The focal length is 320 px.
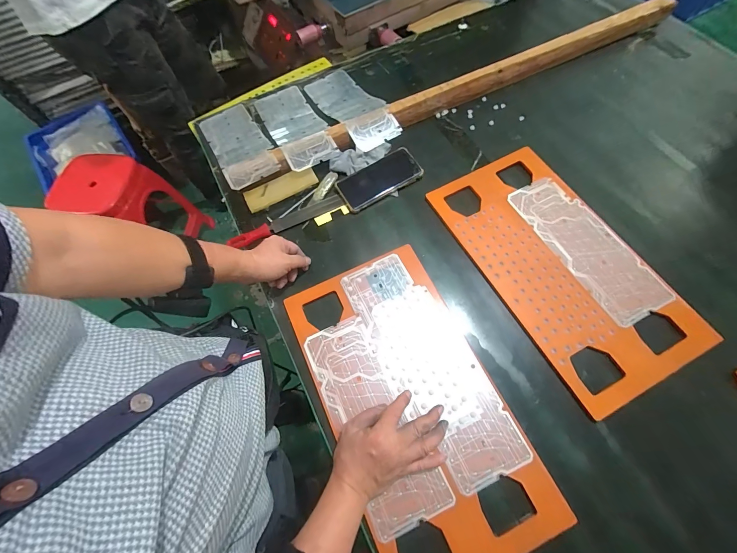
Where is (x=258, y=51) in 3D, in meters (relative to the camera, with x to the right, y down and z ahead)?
(-0.435, -0.892, 1.274)

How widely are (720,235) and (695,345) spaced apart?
0.813 ft

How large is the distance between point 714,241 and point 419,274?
0.519 meters

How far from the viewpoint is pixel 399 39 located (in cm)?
80.7

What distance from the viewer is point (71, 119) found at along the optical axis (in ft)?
5.137

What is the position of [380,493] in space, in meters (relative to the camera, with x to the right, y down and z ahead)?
(0.015, 0.280, 0.416)

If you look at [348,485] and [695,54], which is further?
[695,54]

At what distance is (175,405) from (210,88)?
1.246 m

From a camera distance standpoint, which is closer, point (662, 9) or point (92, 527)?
point (92, 527)

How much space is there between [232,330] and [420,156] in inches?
18.34

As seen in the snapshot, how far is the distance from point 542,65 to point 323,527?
3.068 feet

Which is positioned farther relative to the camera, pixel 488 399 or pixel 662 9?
pixel 662 9

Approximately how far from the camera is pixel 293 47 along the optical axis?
3.712ft

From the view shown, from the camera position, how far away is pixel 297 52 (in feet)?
3.724

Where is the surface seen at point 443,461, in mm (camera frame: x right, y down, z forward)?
(96, 238, 414)

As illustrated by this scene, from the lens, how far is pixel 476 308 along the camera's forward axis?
0.516 meters

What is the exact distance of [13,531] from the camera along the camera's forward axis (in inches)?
6.96

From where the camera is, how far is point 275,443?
488 millimetres

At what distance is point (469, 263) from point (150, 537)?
50.1 cm

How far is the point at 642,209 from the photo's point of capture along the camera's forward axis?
0.608m

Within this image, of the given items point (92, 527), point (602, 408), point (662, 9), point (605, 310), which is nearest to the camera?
point (92, 527)

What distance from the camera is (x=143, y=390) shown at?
0.263 metres

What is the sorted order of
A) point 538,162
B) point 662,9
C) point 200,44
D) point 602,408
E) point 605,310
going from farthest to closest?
point 200,44, point 662,9, point 538,162, point 605,310, point 602,408
